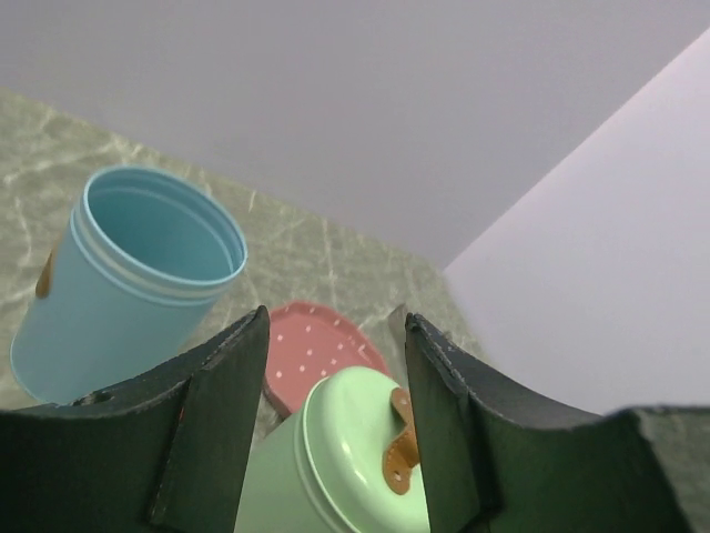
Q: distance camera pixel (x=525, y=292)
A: Approximately 886 millimetres
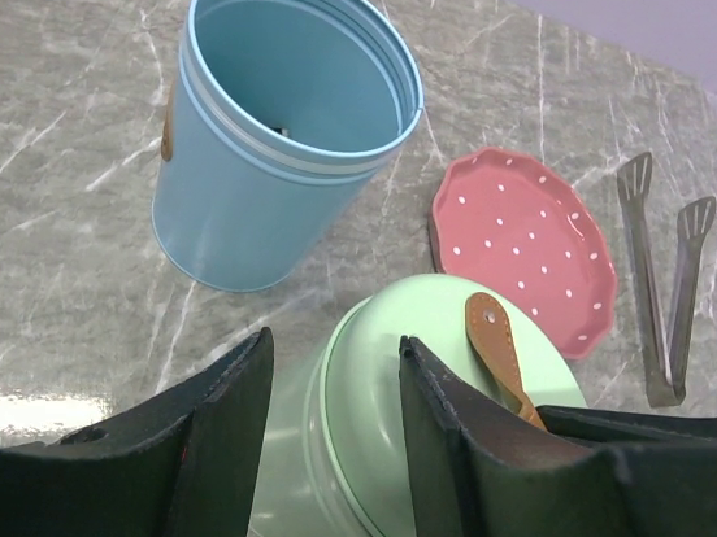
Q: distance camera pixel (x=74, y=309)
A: Approximately 282 millimetres
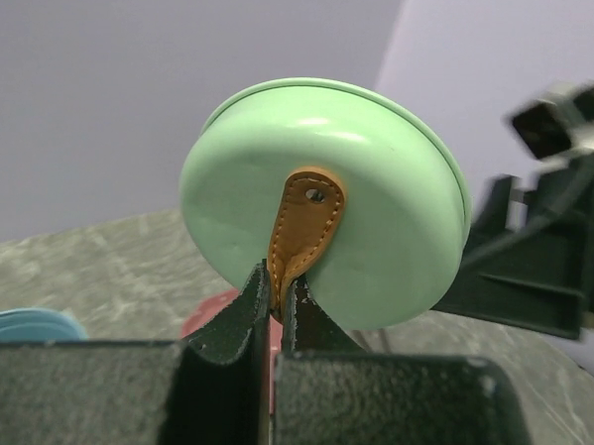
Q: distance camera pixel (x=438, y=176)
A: Approximately 114 millimetres
